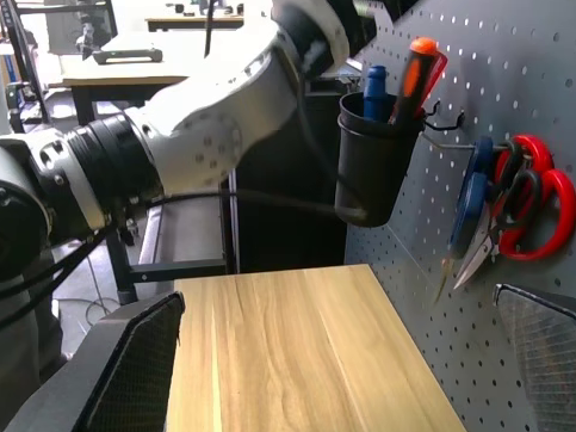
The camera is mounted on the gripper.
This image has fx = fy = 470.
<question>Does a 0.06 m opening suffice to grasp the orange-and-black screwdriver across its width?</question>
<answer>yes</answer>
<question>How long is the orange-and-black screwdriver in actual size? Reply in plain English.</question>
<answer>The actual length of the orange-and-black screwdriver is close to 0.065 m.</answer>
